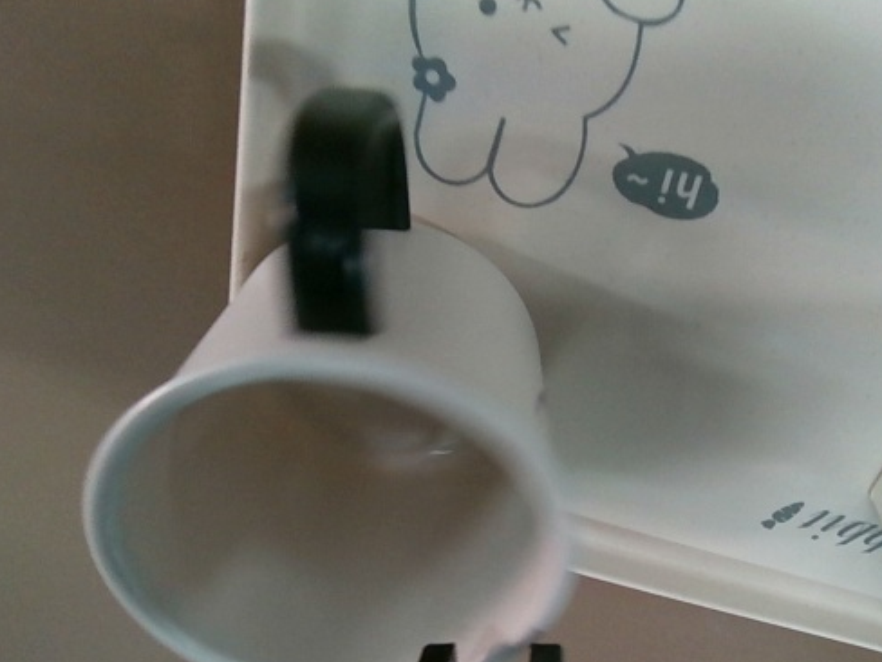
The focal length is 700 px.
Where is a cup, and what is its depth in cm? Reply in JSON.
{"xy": [320, 505], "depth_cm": 19.9}
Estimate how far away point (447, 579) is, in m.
0.183
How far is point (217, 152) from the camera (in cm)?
18.4
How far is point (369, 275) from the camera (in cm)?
12.2
